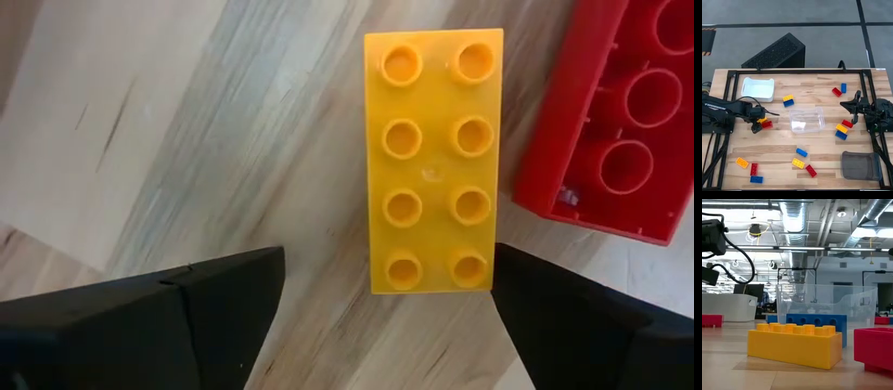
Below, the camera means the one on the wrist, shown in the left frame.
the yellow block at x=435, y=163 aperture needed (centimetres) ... 3.0
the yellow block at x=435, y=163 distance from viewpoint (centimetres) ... 8.0
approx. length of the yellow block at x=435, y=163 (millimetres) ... 60
